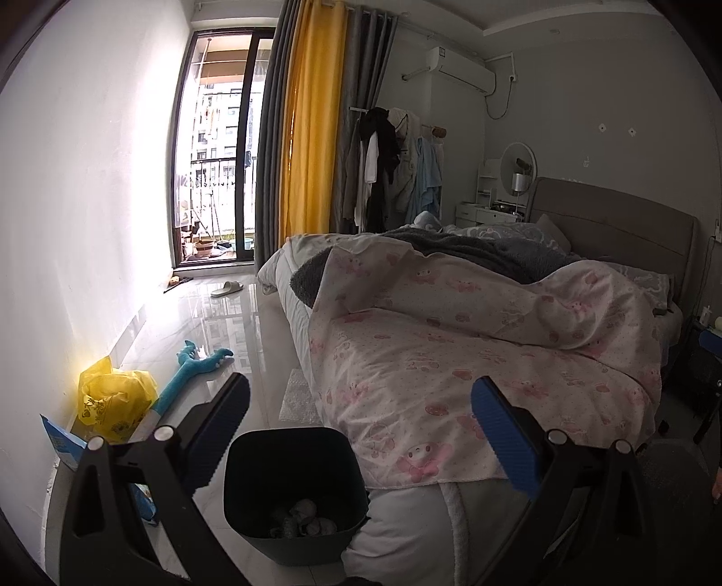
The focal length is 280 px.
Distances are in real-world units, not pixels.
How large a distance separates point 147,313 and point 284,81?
1838 millimetres

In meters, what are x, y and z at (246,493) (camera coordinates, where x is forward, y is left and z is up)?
(0.404, 0.215, -0.374)

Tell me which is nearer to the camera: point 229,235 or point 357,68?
point 357,68

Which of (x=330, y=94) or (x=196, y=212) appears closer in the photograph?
(x=330, y=94)

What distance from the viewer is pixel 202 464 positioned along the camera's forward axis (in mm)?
66

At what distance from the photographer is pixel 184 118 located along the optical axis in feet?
5.340

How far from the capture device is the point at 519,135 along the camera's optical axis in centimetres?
202.6

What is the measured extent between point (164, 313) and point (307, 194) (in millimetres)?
1328

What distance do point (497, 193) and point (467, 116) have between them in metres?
0.893

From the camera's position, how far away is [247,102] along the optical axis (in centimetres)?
175.6

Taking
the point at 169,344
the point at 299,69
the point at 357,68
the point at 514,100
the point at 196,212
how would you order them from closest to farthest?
the point at 169,344
the point at 299,69
the point at 357,68
the point at 514,100
the point at 196,212

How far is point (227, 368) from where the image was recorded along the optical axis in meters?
1.020

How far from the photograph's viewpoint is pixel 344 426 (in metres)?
0.431

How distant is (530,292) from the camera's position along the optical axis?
512 mm

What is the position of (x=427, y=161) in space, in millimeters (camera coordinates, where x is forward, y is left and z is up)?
(2011, -556, 1117)

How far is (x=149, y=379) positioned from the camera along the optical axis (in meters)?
0.736

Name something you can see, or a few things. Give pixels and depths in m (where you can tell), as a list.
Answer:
- crumpled yellow plastic bag [113, 399]
- slipper [227, 287]: 1.776 m
- blue toy stick [176, 381]: 0.843 m
- pink-print quilt [451, 343]: 0.476 m
- dark trash bin [253, 469]: 0.440 m
- blue packet [61, 442]

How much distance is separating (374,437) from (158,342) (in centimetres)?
129.3
